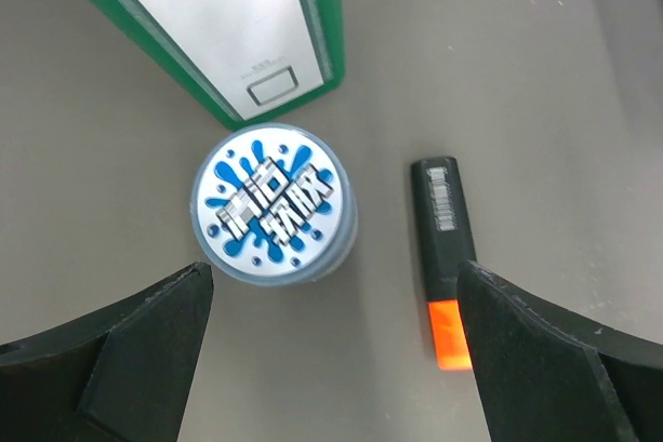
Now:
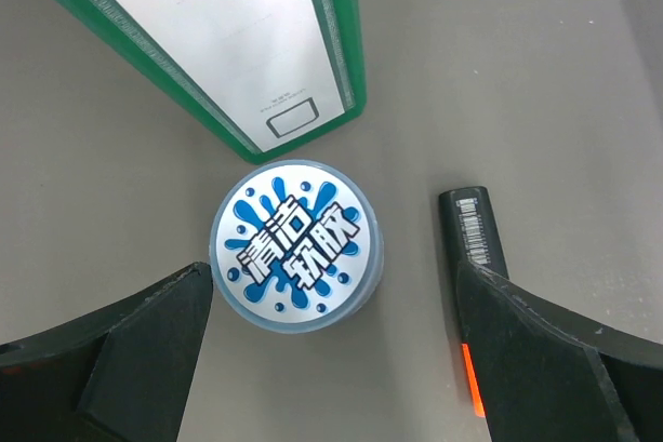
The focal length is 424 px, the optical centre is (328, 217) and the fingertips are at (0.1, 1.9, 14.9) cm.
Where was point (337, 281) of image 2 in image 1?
[311, 238]
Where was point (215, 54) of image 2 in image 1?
[197, 18]
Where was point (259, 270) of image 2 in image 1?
[237, 227]
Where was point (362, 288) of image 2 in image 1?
[334, 244]
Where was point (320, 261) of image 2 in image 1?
[295, 219]
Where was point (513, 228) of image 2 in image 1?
[479, 198]
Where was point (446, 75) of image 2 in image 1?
[422, 49]
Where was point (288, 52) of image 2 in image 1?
[266, 19]
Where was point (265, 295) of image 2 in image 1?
[243, 250]
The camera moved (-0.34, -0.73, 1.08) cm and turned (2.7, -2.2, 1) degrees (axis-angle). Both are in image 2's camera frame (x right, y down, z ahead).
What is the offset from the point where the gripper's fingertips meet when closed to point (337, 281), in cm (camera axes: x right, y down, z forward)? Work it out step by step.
In image 1: (311, 238)
Lens distortion: small
With the camera's turn undone = (311, 238) rotated by (-2.7, 2.2, -1) degrees = (328, 258)
Shift in y = 258 - 281 = -23 px
Pixels from centre = 258 - 217 = 41 px
Depth = (focal length · move down - pixels from centre · move ahead) / shift = (424 · (-0.73) - 41 · 1.08) / (-23) = (-309.52 - 44.28) / (-23) = -353.8 / (-23) = 15.4 cm
Right of the camera = (x - centre x) · depth / focal length = (337 - 328) · 15.4 / 424 = 0.3 cm
Down from the camera = (y - centre y) · depth / focal length = (281 - 217) · 15.4 / 424 = 2.3 cm
Offset = (right, down, depth) - fingertips = (0.3, 2.3, 15.4) - (0.1, 1.9, 14.9) = (0.2, 0.4, 0.5) cm
Between the fingers? yes
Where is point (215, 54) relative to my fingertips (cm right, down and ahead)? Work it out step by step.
In image 1: (197, 18)
Lens distortion: small
With the camera's turn undone = (197, 18) rotated by (-2.7, 2.2, -1) degrees = (214, 46)
Shift in y = 46 - 54 = -8 px, too small to triangulate
Depth ≈ 13.6 cm
Right of the camera = (x - centre x) · depth / focal length = (215 - 328) · 13.6 / 424 = -3.6 cm
Down from the camera = (y - centre y) · depth / focal length = (54 - 217) · 13.6 / 424 = -5.2 cm
Offset = (right, down, depth) - fingertips = (-3.6, -5.2, 13.6) - (0.1, 1.9, 14.9) = (-3.7, -7.1, -1.3) cm
Between the fingers? no
